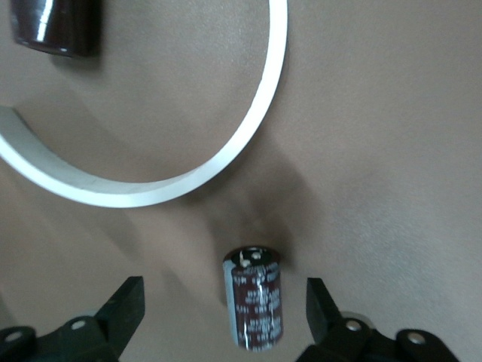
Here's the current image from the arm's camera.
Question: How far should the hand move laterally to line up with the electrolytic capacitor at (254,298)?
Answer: right by 1.6 centimeters

